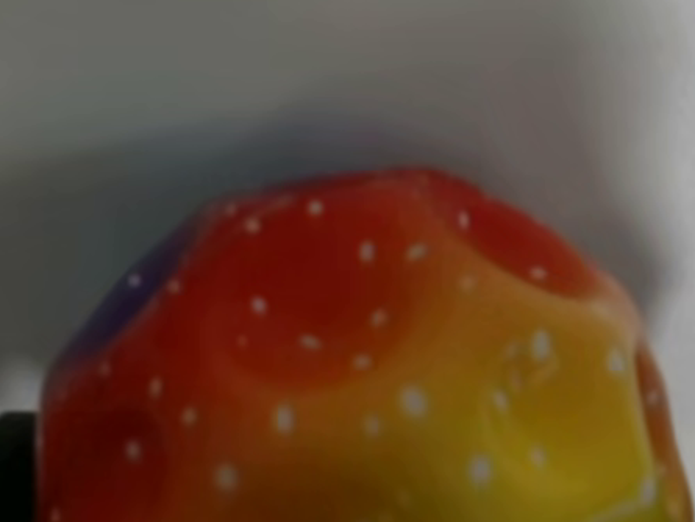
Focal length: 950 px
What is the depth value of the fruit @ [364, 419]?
67 millimetres
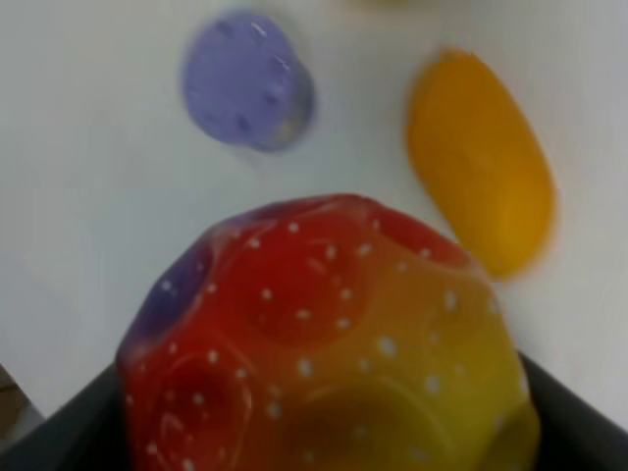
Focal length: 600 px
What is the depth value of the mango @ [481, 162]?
310 millimetres
